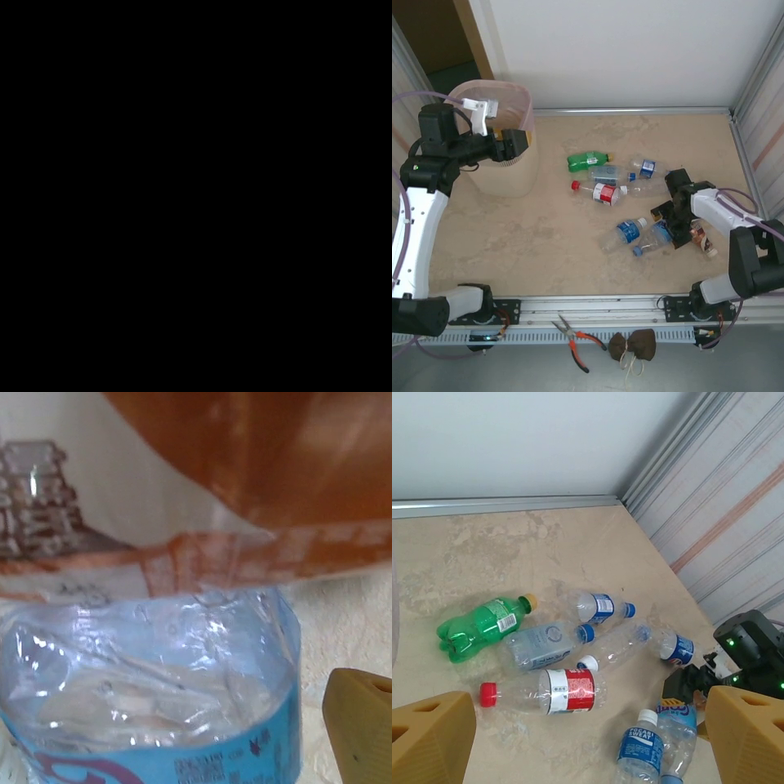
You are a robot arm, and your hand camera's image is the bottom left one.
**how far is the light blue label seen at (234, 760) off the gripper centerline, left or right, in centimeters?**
Right: 1.4 cm

